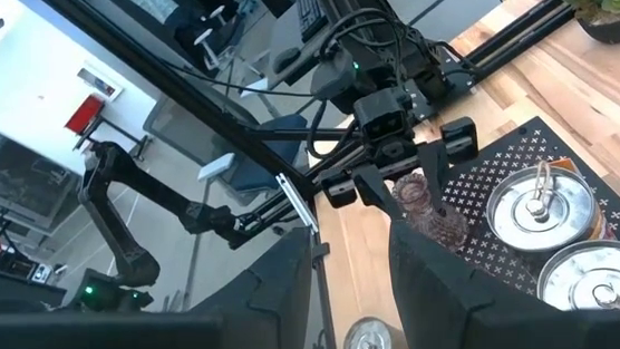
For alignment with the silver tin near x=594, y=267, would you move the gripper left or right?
right
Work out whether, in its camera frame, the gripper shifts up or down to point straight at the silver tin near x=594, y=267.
down
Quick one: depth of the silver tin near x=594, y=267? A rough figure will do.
roughly 24 cm
